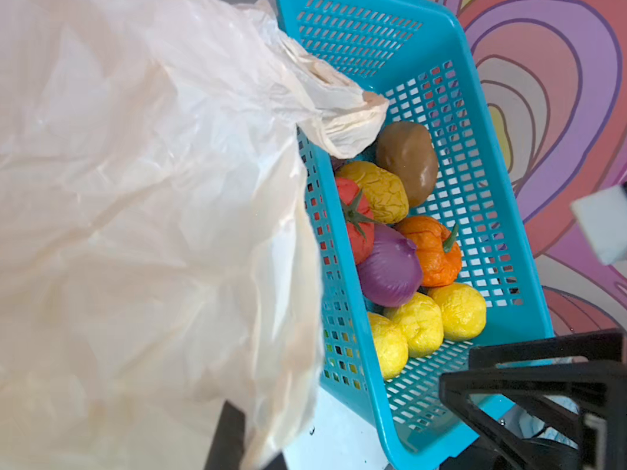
Q1. Please compare pixel 340,307 and pixel 430,354 and say which is nearer to the camera.
Options: pixel 340,307 | pixel 430,354
A1. pixel 340,307

Q2. What's the z-distance of pixel 380,267 from the camera?
Options: 0.374 m | 0.817 m | 1.786 m
A2. 0.374 m

Q3. Roughly how far is pixel 430,354 from pixel 380,267 in the actual scene?
Options: 0.186 m | 0.030 m | 0.055 m | 0.101 m
A3. 0.101 m

